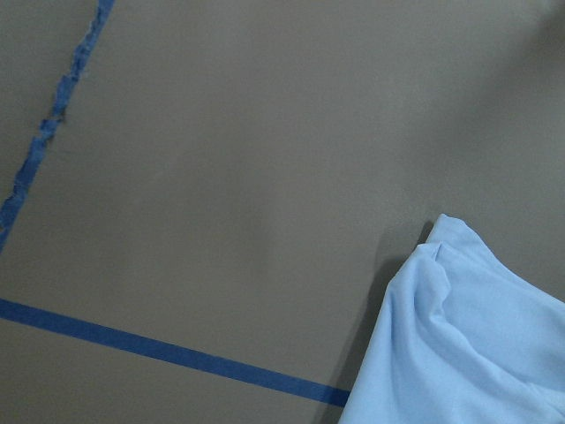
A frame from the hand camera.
distance the surface at (514,152) and the surface at (173,26)
Answer in a sentence. Answer: The distance separating the surface at (514,152) and the surface at (173,26) is roughly 271 mm.
Give me the range from the camera to the surface at (44,80). Answer in a sentence. Answer: Seen from the camera, the surface at (44,80) lies at a depth of 258 mm.
Depth reading at the surface at (100,228)? Answer in a sentence. Answer: The surface at (100,228) lies at roughly 245 mm from the camera.
Let me check the distance from the surface at (31,271) to the surface at (100,228). Answer in a sentence. Answer: Measured in 3D, the distance from the surface at (31,271) to the surface at (100,228) is 43 mm.
Estimate how far from the lens the surface at (173,26) is. Answer in a sentence. Answer: The surface at (173,26) sits 284 mm from the camera.
Give the depth of the surface at (277,265) relative to the camera. Answer in a sentence. Answer: The surface at (277,265) is at a depth of 261 mm.
Which lies at a shorter distance from the camera: the surface at (514,152) or the surface at (31,271)? Answer in a sentence. Answer: Between the surface at (514,152) and the surface at (31,271), the one more in the foreground is the surface at (31,271).
Distance, the surface at (523,321) to the surface at (277,265)? Answer in a sentence. Answer: In the real scene, the surface at (523,321) and the surface at (277,265) are separated by 175 mm, point to point.
